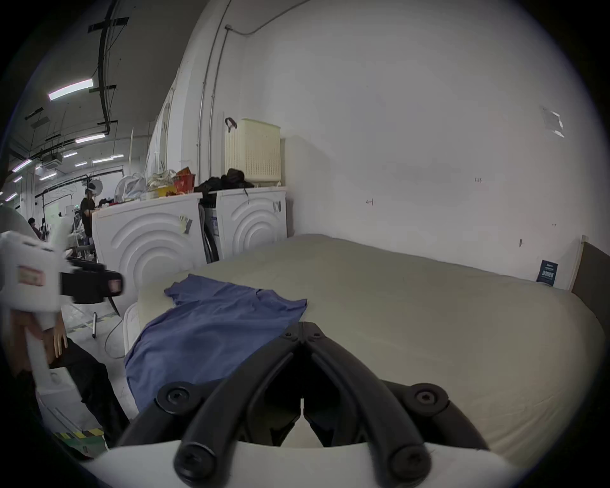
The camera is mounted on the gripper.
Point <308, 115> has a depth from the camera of 113cm.
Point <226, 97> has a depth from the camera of 143cm.
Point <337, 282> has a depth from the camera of 62cm.
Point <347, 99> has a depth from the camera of 92cm.
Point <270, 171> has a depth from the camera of 124cm.
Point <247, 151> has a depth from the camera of 104cm.
